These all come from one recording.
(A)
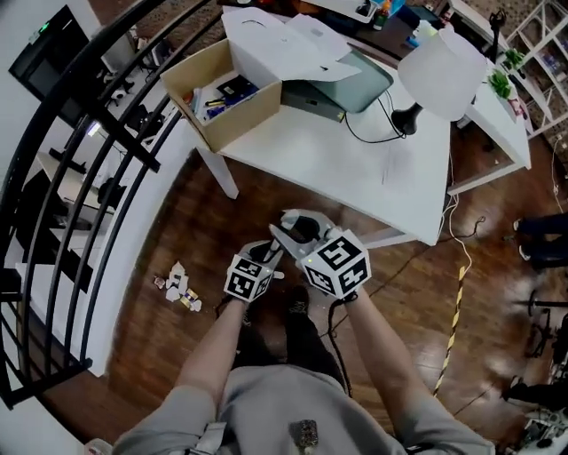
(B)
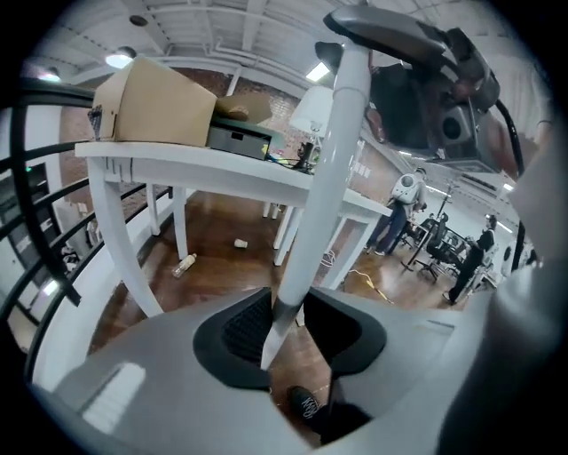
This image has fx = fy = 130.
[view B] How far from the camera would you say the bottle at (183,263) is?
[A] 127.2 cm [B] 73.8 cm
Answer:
[B] 73.8 cm
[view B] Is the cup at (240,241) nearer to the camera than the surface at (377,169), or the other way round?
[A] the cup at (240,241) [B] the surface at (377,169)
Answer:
[A] the cup at (240,241)
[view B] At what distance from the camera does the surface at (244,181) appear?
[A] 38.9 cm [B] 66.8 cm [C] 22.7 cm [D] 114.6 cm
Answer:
[C] 22.7 cm
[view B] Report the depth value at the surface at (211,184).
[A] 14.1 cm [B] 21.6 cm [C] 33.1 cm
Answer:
[B] 21.6 cm
